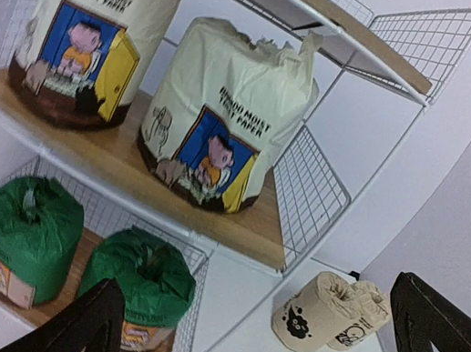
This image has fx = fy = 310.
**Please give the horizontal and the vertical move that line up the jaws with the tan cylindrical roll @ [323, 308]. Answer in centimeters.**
right 10 centimeters / down 33 centimeters

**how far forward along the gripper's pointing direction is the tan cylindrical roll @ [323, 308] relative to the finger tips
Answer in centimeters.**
20 centimeters

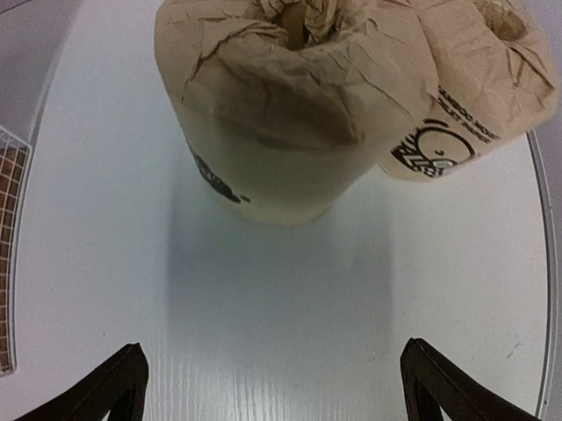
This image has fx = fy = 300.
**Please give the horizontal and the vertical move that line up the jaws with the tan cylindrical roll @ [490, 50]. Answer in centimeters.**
right 9 centimeters / up 11 centimeters

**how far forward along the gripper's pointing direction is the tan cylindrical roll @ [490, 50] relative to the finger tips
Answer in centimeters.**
5 centimeters

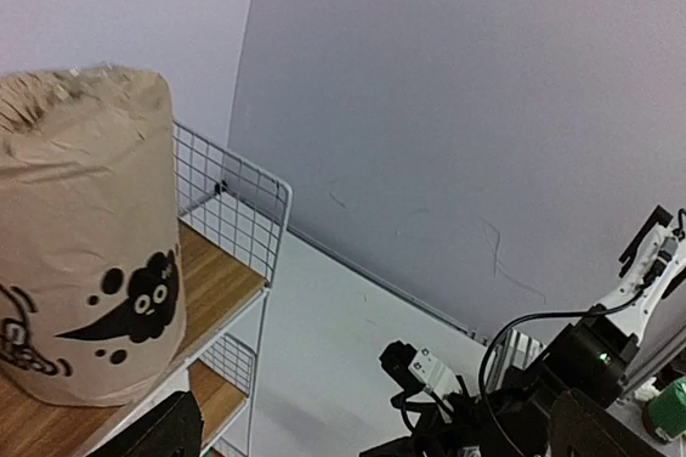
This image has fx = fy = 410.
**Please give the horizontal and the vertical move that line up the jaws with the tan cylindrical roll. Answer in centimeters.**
left 10 centimeters / up 0 centimeters

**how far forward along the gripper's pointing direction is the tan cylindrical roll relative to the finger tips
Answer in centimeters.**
3 centimeters

